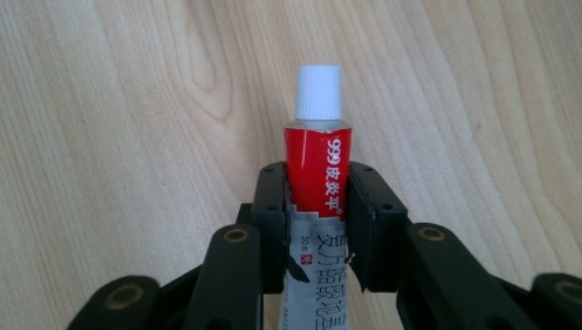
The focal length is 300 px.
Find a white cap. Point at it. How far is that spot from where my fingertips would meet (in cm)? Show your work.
Where the fingertips would meet: at (313, 182), depth ≈ 11.2 cm
White cap: at (317, 106), depth ≈ 8.4 cm
Ahead = object depth - fingertip depth = 8.4 - 11.2 = -2.8 cm
Right of the fingertips ≈ -0.1 cm
Down from the fingertips ≈ -2.3 cm
Straight-line distance = √(ahead² + right² + down²) = √((-2.8)² + (-0.1)² + (-2.3)²) = 3.6 cm
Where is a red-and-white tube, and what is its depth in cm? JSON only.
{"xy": [317, 134], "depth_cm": 8.1}
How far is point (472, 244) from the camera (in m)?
0.129
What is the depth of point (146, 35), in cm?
12.4
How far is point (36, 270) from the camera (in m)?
0.120
